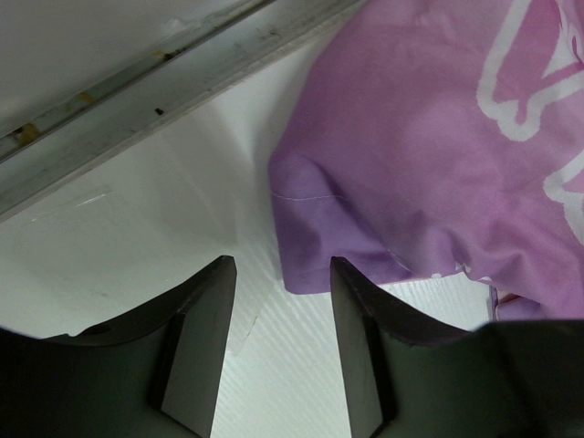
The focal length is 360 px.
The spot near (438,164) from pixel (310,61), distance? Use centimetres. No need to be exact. 6 cm.
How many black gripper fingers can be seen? There are two black gripper fingers.
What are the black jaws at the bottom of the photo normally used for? They are used for gripping and picking up objects.
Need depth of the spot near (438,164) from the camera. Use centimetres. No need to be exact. 14 cm.
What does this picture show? A black gripper is held over a pinkish-purple cloth with white markings, which lies on a white surface beside a dirty metal-looking rail.
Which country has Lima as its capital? Lima is the capital of Peru.
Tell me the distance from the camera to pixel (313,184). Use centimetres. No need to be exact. 14 cm.
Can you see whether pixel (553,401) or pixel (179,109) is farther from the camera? Pixel (179,109).
